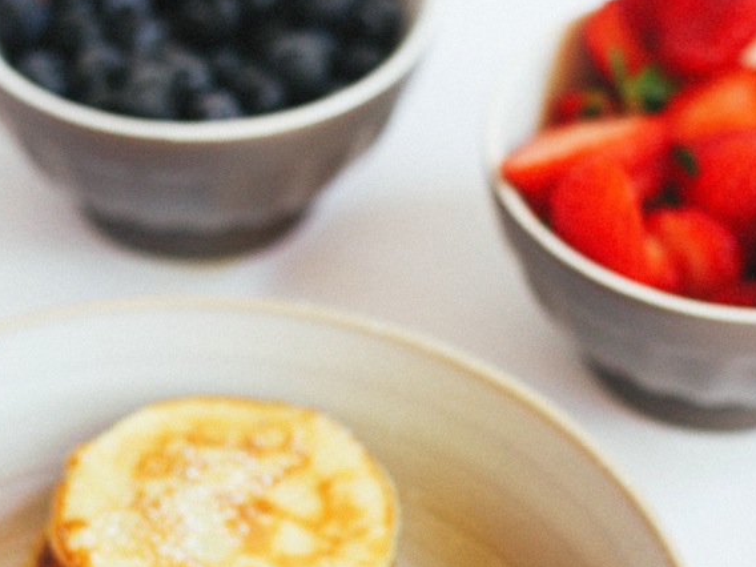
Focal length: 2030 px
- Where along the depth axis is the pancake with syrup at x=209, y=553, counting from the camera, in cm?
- 45.0 cm.
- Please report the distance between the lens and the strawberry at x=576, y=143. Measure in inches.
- 19.6 in.
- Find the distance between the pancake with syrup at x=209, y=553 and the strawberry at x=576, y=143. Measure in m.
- 0.141 m.
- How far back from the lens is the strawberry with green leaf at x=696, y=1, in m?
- 0.501 m.
